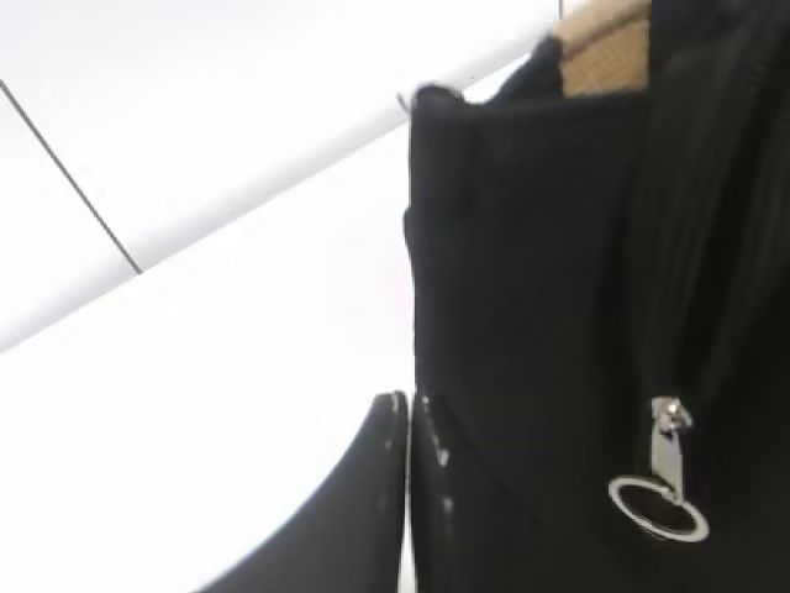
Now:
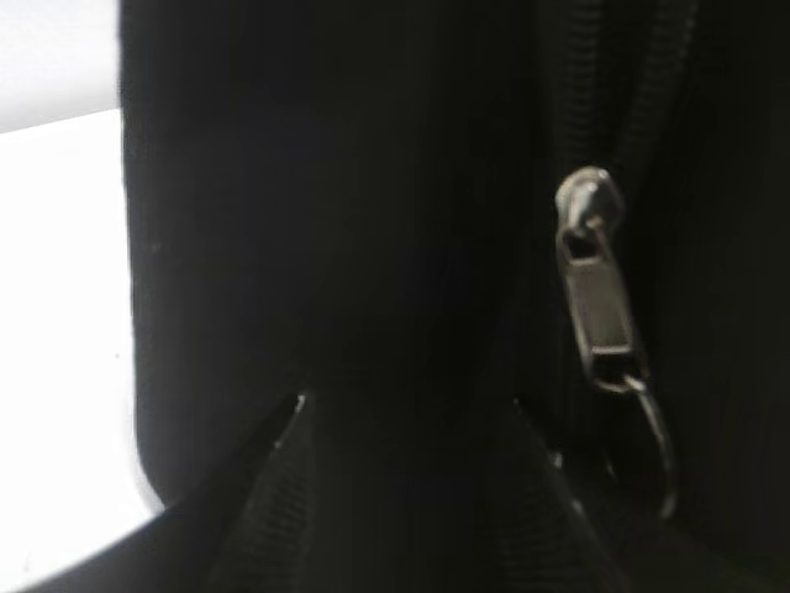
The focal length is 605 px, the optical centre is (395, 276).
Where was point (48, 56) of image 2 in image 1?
[242, 135]
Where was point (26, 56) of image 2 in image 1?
[226, 139]
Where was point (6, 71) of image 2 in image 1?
[213, 155]
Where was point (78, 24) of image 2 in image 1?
[260, 103]
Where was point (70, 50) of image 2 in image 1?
[257, 125]
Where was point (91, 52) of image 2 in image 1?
[272, 123]
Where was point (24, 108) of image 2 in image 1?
[228, 179]
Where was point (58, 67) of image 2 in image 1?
[250, 141]
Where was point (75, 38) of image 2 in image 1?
[260, 115]
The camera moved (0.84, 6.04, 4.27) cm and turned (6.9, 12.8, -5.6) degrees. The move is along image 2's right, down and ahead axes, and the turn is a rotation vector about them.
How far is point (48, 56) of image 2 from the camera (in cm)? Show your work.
Same point in image 1: (242, 135)
Lens distortion: small
With the camera's turn undone = (242, 135) rotated by (-6.9, -12.8, 5.6) degrees = (105, 180)
Parallax in y = 180 − 56 = 124 px
Pixels from centre = 180 − 276 = -96 px
Depth = (focal length × move down − pixels from centre × move ahead) ÷ parallax = (605 × 6.04 − (-96) × 4.27) ÷ 124 = (3654.2 − (-409.92)) ÷ 124 = 4064.12 ÷ 124 = 32.8 cm
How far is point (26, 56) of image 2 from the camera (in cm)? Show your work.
Same point in image 1: (226, 139)
Lens distortion: small
With the camera's turn undone = (226, 139) rotated by (-6.9, -12.8, 5.6) degrees = (86, 182)
Parallax in y = 182 − 56 = 126 px
Pixels from centre = 182 − 276 = -94 px
Depth = (focal length × move down − pixels from centre × move ahead) ÷ parallax = (605 × 6.04 − (-94) × 4.27) ÷ 126 = (3654.2 − (-401.38)) ÷ 126 = 4055.58 ÷ 126 = 32.2 cm
